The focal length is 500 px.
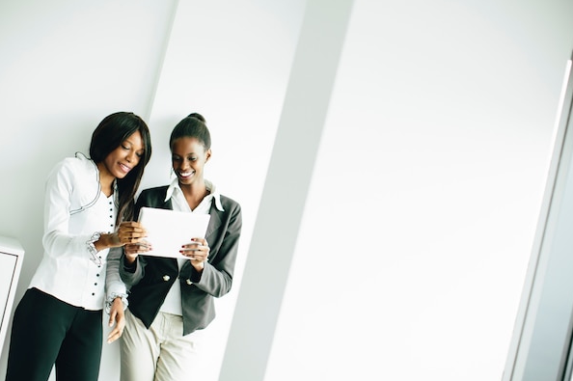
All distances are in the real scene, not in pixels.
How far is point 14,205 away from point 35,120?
1.39 feet

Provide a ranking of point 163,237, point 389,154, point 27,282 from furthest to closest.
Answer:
point 27,282
point 163,237
point 389,154

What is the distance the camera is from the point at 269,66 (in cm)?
278

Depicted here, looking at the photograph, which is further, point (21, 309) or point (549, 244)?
point (21, 309)

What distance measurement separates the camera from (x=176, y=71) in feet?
8.31

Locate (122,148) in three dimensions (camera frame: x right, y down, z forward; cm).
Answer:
(-72, -19, 218)

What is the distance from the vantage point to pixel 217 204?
241 cm

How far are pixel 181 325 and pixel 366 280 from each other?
141 centimetres

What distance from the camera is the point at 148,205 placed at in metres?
2.35

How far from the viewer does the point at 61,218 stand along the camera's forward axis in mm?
2004

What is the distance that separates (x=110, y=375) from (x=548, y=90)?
2295 mm

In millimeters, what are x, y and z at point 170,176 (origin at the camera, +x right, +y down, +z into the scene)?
(-600, -75, 2560)

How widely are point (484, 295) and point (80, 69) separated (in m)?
2.09

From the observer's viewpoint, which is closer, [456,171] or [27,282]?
[456,171]

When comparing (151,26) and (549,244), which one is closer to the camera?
(549,244)

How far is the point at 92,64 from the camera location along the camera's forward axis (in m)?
2.46

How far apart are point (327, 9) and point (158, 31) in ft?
5.37

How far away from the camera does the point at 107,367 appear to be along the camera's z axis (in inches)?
97.6

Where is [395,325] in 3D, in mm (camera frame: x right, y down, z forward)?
(270, 336, 1237)

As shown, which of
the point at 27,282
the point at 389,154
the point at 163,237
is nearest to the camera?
the point at 389,154

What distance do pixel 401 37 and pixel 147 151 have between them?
56.0 inches

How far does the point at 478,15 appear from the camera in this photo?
129cm

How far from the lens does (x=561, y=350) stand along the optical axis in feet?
4.32
